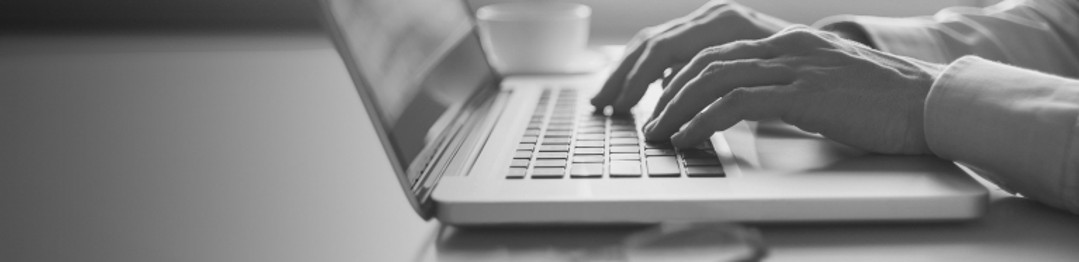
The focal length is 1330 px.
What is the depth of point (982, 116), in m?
0.580
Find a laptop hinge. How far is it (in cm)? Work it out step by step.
Position in the image: (457, 145)
Edges: (421, 214), (498, 90)
Size in the image = sqrt((498 - 421)^2 + (214 - 90)^2) = 146 px
True size: about 7.3 cm
Distance = focal length * true size / size in the image = 1330 * 7.3 / 146 = 66.5 cm
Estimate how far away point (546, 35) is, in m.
0.943
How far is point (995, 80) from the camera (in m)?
0.587
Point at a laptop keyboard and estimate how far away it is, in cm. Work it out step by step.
Position in the image: (599, 145)
Edges: (526, 134), (720, 165)
Size in the image = sqrt((720 - 526)^2 + (165 - 134)^2) = 196 px
True size: about 9.3 cm
Distance = focal length * true size / size in the image = 1330 * 9.3 / 196 = 63.1 cm
